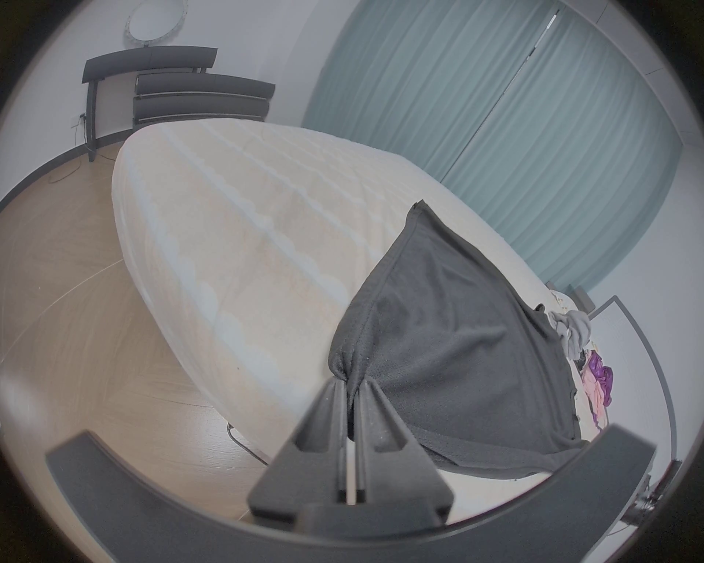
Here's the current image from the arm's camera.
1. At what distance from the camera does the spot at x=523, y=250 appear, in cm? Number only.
124.0
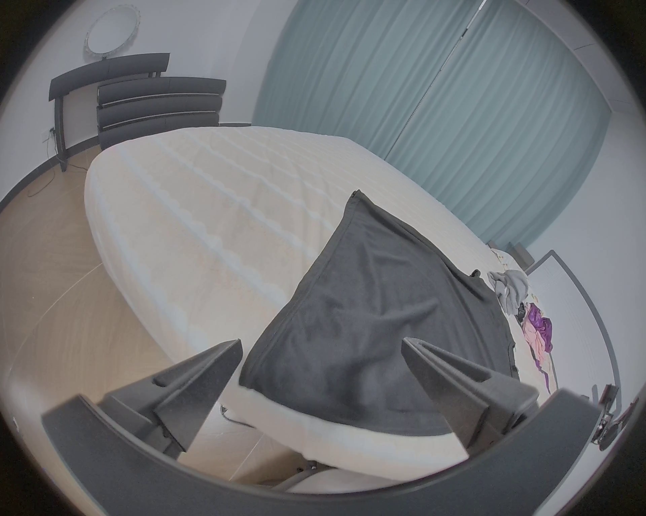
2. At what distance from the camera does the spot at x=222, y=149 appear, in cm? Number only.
30.3
